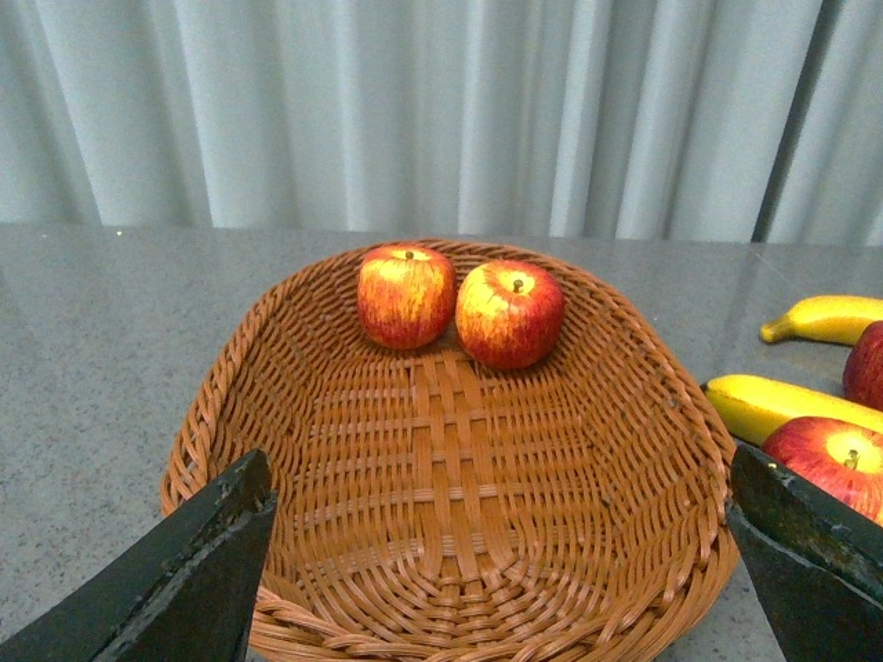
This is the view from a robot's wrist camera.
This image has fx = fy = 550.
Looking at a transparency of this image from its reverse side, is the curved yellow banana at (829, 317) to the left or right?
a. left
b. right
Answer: a.
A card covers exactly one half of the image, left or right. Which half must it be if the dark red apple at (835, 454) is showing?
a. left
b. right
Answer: a.
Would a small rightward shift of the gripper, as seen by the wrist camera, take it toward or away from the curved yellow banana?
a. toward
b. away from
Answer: a.
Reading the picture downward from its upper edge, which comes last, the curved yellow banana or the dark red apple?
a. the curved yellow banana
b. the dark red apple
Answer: b.
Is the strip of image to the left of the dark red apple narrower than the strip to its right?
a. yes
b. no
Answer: b.
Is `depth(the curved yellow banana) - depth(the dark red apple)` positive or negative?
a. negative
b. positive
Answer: b.
